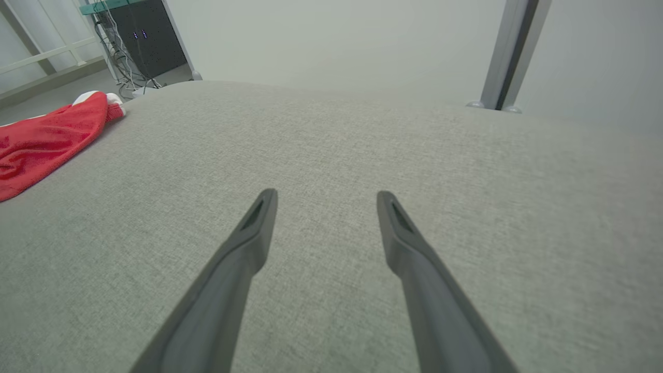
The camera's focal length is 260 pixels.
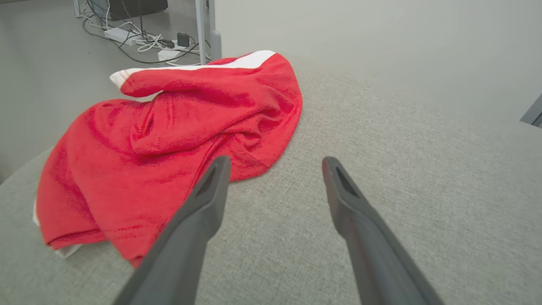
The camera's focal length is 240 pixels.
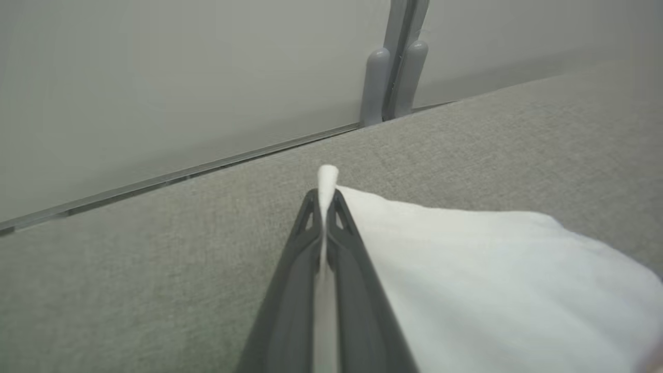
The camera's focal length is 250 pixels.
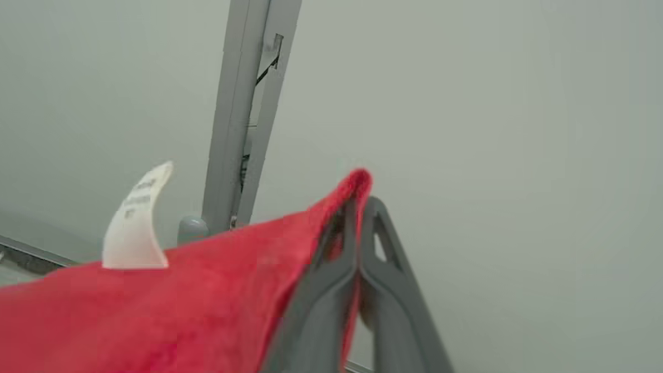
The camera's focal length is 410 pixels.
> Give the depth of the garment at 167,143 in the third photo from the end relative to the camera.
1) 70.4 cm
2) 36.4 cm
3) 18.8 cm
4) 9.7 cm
3)
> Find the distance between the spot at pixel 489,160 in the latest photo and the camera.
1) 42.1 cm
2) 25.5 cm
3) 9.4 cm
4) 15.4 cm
1)
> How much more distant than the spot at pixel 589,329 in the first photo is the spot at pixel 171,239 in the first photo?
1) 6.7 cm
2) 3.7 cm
1)
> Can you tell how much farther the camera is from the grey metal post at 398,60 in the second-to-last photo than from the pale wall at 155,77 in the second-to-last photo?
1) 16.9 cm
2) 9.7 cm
2)
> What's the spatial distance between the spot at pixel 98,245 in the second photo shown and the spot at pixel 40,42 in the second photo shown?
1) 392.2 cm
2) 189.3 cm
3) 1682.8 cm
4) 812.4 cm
2)
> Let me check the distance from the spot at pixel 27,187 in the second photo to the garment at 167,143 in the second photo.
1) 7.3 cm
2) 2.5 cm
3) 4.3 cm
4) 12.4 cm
4)
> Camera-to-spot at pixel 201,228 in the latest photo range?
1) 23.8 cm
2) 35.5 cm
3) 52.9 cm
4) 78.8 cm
3)
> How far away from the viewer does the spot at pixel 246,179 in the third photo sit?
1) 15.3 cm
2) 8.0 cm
1)
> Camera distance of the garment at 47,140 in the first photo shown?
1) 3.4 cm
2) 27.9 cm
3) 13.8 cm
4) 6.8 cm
2)
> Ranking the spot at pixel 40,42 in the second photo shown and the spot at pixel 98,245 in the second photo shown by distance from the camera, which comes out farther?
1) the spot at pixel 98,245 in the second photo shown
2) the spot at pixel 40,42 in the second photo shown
2)
